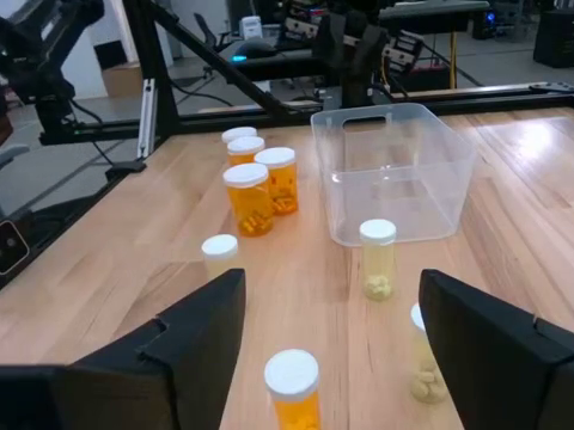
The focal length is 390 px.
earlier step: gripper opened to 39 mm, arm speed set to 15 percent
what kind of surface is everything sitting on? it's all on a light wooden tabletop.
Of point column 178, row 284 and point column 472, row 336, which one is farther from the camera? point column 178, row 284
Which has the lower depth value, point column 429, row 314 or point column 74, row 327? point column 429, row 314
Along the viewing direction, how far away is the small bottles at pixel column 377, row 258? (in meters) A rough figure will do. Leave out the unit. 0.28
Which is nearer in depth, point column 464, row 271 or point column 360, row 67? point column 464, row 271
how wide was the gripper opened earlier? 39 mm
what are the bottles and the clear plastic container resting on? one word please table
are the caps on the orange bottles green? no, the caps on the orange bottles are white.
